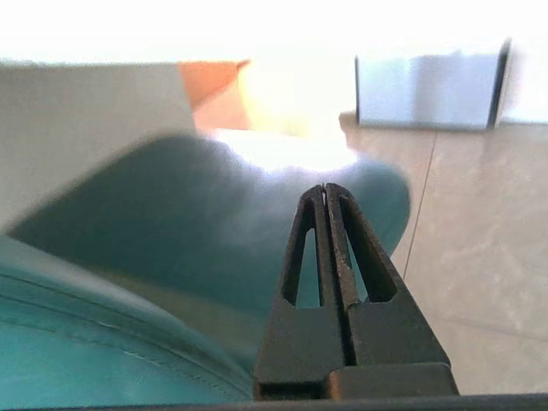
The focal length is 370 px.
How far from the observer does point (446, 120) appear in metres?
1.70

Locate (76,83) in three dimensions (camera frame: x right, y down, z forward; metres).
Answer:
(-0.323, -0.201, 0.621)

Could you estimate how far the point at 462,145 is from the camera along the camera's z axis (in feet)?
5.17

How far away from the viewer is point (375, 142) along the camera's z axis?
174.5 centimetres

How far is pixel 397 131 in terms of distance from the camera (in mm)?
1796

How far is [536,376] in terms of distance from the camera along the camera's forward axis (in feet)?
2.49

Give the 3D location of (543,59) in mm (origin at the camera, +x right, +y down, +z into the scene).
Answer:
(1142, -620, 1475)

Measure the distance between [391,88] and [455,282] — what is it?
1.08m

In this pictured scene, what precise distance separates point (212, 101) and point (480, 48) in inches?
66.67

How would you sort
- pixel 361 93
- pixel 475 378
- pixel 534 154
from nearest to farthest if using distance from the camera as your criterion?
pixel 475 378, pixel 534 154, pixel 361 93

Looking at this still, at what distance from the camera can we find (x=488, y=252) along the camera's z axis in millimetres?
1071

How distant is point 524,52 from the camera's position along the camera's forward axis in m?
1.49

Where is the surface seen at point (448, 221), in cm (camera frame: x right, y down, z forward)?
(59.6, 5.3, 121.2)

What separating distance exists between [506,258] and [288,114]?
1472 mm

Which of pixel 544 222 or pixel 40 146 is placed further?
pixel 544 222

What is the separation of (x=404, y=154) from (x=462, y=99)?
1.257 ft

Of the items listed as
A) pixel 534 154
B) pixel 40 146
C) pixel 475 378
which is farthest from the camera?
pixel 534 154

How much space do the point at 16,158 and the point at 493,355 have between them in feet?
3.33

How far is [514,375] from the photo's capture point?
0.77 metres

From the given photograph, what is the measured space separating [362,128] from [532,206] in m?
0.91

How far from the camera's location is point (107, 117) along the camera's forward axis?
67.9 cm

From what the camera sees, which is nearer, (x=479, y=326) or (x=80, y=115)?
(x=80, y=115)

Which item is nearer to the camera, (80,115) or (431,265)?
(80,115)
